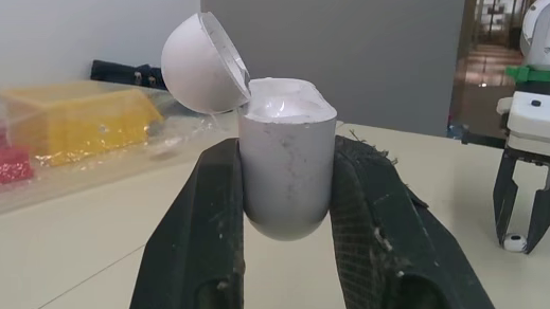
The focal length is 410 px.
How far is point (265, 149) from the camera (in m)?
0.081
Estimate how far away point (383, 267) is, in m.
0.061
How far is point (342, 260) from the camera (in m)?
0.079
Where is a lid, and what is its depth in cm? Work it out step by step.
Location: (206, 77)
Edge pixels: (177, 27), (227, 111)
Span in the image = √((227 − 177)² + (111 − 27)²) = 98 px
Physical span ≈ 2.1 cm
Depth = focal length × physical span / span in the image = 410 × 2.1 / 98 = 8.8 cm
